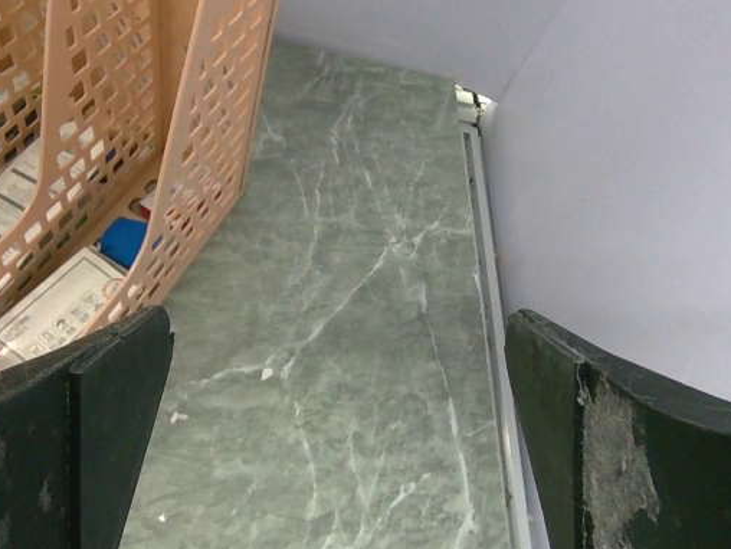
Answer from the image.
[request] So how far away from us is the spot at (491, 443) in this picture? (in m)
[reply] 0.477 m
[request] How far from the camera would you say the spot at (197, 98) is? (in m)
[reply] 0.313 m
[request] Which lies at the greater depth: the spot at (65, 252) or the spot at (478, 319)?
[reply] the spot at (478, 319)
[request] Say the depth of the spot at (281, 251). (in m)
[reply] 0.503 m
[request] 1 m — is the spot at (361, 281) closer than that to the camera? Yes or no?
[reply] yes
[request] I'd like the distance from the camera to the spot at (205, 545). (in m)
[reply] 0.385 m
